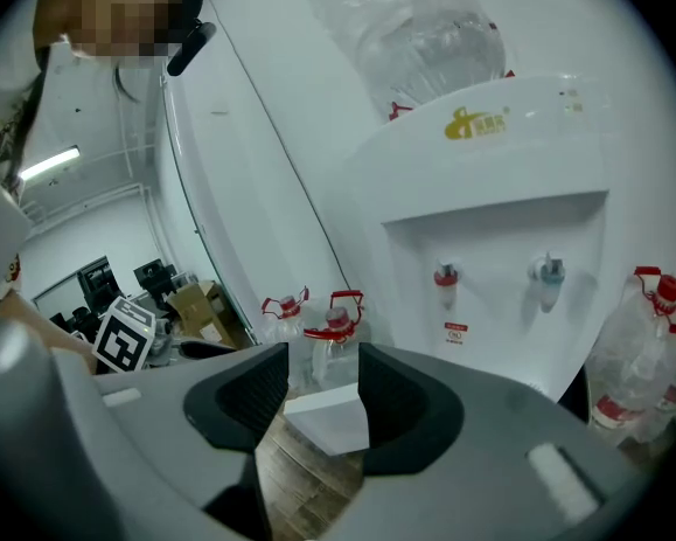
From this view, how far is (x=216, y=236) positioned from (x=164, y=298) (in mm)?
3005

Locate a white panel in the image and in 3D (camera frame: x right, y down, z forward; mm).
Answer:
[328,417], at (-16, 352, 359)

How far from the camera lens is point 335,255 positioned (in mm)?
628

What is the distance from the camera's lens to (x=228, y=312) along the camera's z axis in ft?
5.877

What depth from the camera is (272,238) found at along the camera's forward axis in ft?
2.488

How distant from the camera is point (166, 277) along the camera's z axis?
229.3 cm

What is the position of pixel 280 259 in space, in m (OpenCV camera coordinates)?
(-0.263, -0.047, 0.788)

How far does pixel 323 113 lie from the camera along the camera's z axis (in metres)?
0.401

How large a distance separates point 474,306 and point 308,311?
21.85 inches

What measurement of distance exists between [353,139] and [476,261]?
0.424m

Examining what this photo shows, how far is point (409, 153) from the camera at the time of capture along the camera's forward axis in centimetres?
14.9

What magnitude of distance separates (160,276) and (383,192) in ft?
12.007

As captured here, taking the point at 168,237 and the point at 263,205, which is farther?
the point at 168,237

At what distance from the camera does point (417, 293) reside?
0.248 metres

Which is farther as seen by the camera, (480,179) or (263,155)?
(263,155)

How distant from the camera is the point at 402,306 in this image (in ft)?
0.837

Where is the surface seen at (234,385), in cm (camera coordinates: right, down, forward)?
(-3.7, 4.3, 5.3)

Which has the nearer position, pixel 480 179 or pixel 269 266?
pixel 480 179
